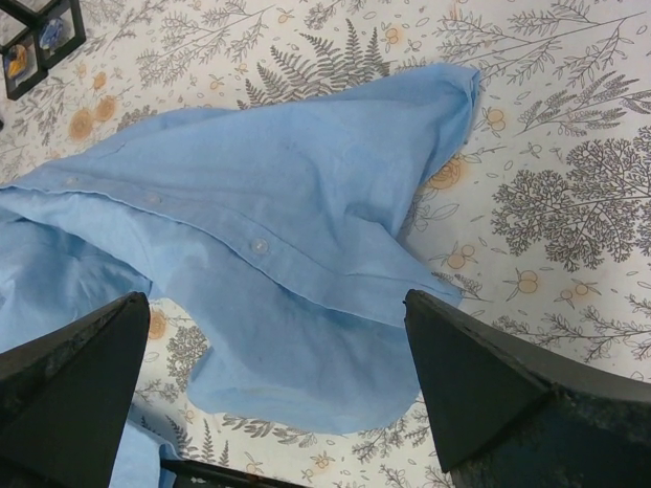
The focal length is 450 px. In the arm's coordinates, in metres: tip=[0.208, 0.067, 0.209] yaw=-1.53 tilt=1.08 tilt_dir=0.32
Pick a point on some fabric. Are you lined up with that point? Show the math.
Fabric: at (256, 225)
Spot straight below the gripper: (393, 299)
Offset right in the image: about -0.090 m
Offset up in the image: about 0.053 m
Image right, in the arm's axes = (cos(yaw), sin(yaw)) = (cos(-1.53), sin(-1.53)) = (0.041, -0.999)
Image up, in the arm's axes = (-sin(yaw), cos(yaw)) = (0.999, 0.041)
Move = offset right * image right + offset up * image up = -0.090 * (0.041, -0.999) + 0.053 * (0.999, 0.041) = (0.049, 0.092) m
New position = tip + move = (0.208, 0.067) + (0.049, 0.092) = (0.257, 0.159) m
Distance to move = sqrt(0.049^2 + 0.092^2) = 0.104 m
Lined up (within 0.02 m)? 0.104 >= 0.02, so no
